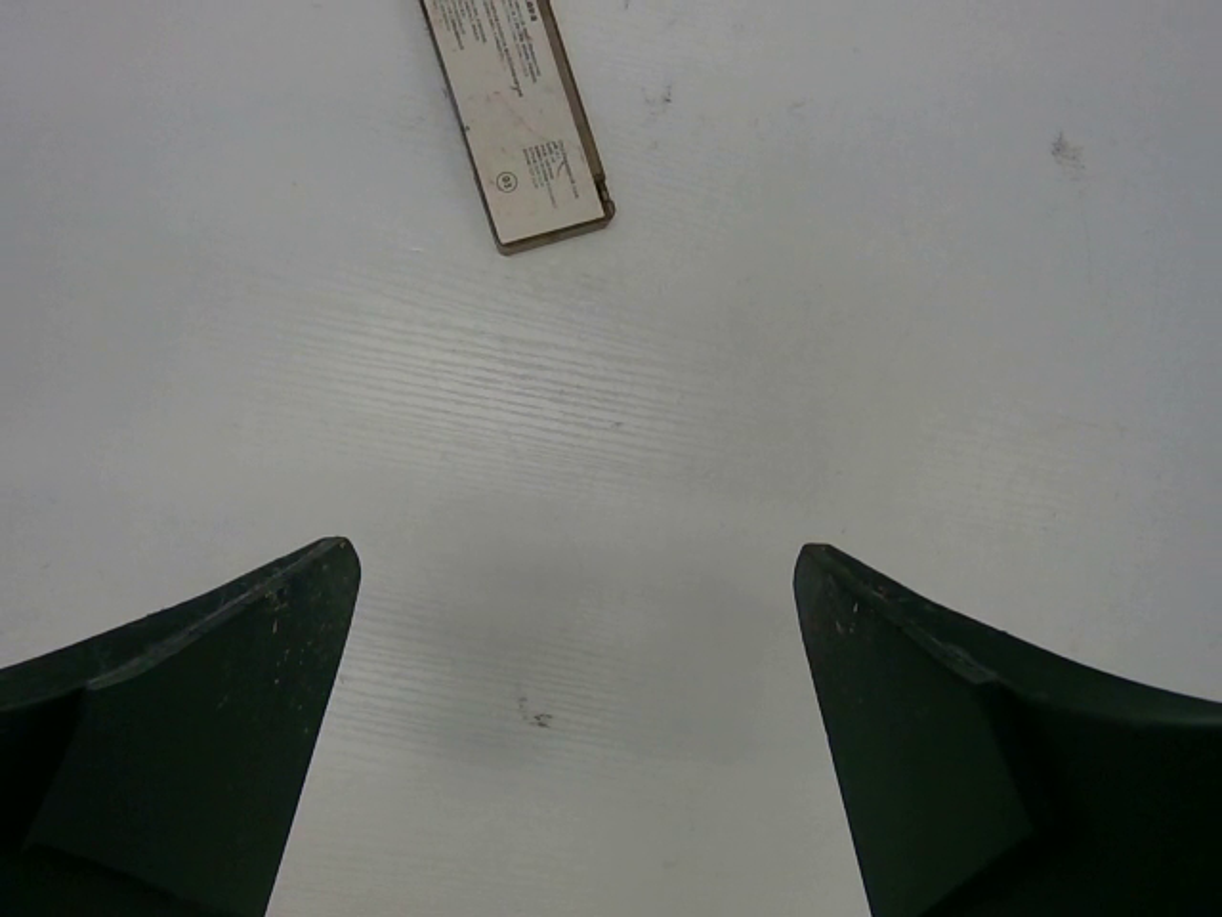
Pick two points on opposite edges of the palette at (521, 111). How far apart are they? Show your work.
True size ≈ 5.2 cm
Edges: (461, 130), (579, 93)
Apparent size = sqrt((579 - 461)^2 + (130 - 93)^2) = 124 px
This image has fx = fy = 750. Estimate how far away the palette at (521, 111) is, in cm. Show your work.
Depth = focal length * true size / apparent size = 750 * 5.2 / 124 = 31.5 cm
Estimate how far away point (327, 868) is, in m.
0.305
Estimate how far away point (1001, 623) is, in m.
0.342
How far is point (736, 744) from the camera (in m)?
0.326
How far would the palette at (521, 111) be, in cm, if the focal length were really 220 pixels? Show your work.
Depth = focal length * true size / apparent size = 220 * 5.2 / 124 = 9.2 cm
